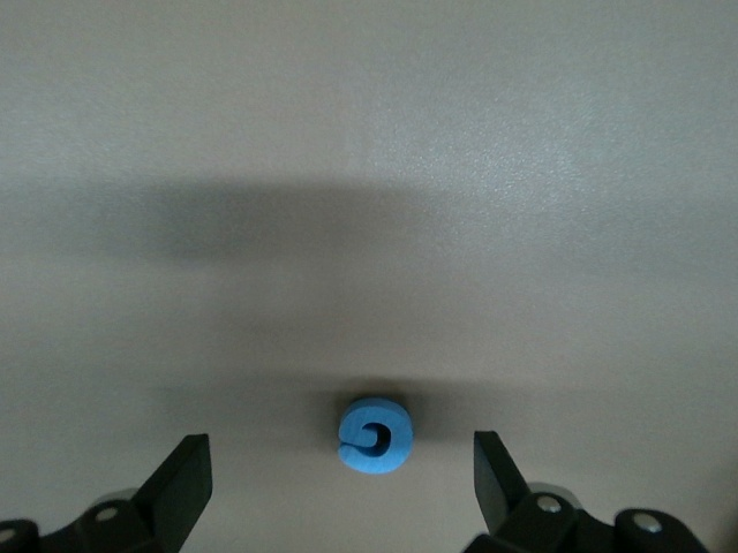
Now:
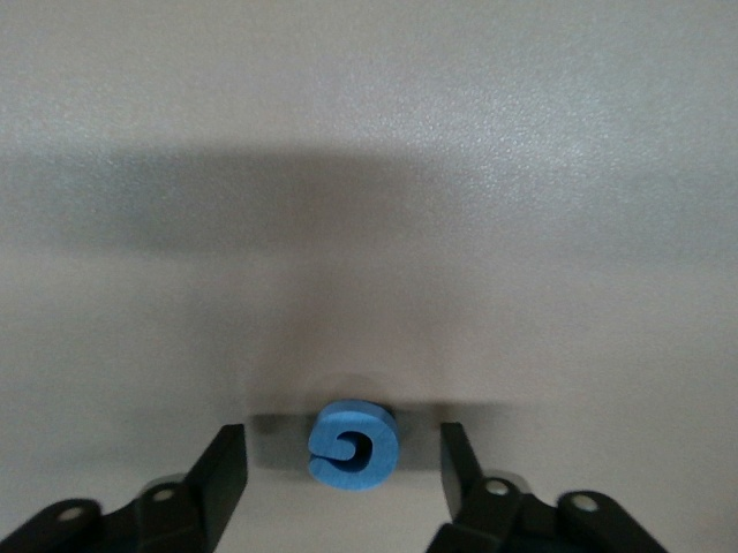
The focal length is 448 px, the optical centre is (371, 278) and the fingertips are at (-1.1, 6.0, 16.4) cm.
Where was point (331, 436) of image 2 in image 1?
[357, 427]
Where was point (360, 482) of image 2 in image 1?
[380, 465]
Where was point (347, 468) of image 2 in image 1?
[370, 453]
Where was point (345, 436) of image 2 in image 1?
[368, 426]
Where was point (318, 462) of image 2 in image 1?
[346, 448]
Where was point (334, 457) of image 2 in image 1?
[360, 445]
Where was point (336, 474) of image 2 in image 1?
[360, 458]
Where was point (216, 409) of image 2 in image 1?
[238, 392]
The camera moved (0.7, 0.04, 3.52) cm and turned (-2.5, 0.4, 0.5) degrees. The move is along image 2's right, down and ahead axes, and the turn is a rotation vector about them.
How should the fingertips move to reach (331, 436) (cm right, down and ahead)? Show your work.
Same point in image 1: (357, 427)
Lens distortion: small
Without the rotation = (357, 427) rotated by (2.5, -0.4, -0.5) degrees = (355, 406)
Disparity in y = 406 − 436 = -30 px
Pixels from centre = 406 − 278 = 128 px
Depth = (focal length × move down − pixels from centre × move ahead) / disparity = (448 × 0.04 − 128 × 3.52) / (-30) = (17.92 − 450.56) / (-30) = -432.64 / (-30) = 14.4 cm
Right of the camera = (x − centre x) × depth / focal length = (331 − 371) × 14.4 / 448 = -1.3 cm
Down from the camera = (y − centre y) × depth / focal length = (436 − 278) × 14.4 / 448 = 5.1 cm
Offset = (right, down, depth) − fingertips = (-1.3, 5.1, 14.4) − (-1.1, 6.0, 16.4) = (-0.2, -0.9, -2.0) cm
Between the fingers? maybe
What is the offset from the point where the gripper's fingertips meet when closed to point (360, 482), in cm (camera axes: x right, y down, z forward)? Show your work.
Same point in image 1: (380, 465)
Lens distortion: small
Without the rotation = (380, 465) rotated by (2.5, -0.4, -0.5) degrees = (378, 442)
Disparity in y = 442 − 482 = -40 px
Pixels from centre = 442 − 278 = 164 px
Depth = (focal length × move down − pixels from centre × move ahead) / disparity = (448 × 0.04 − 164 × 3.52) / (-40) = (17.92 − 577.28) / (-40) = -559.36 / (-40) = 14.0 cm
Right of the camera = (x − centre x) × depth / focal length = (360 − 371) × 14.0 / 448 = -0.3 cm
Down from the camera = (y − centre y) × depth / focal length = (482 − 278) × 14.0 / 448 = 6.4 cm
Offset = (right, down, depth) − fingertips = (-0.3, 6.4, 14.0) − (-1.1, 6.0, 16.4) = (0.8, 0.4, -2.4) cm
Between the fingers? yes
